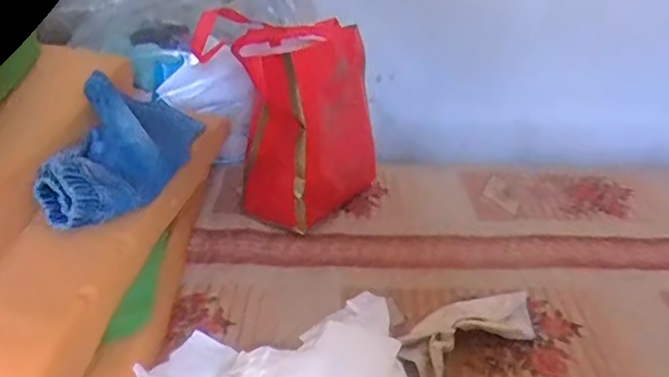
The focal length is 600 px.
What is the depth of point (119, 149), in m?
0.740
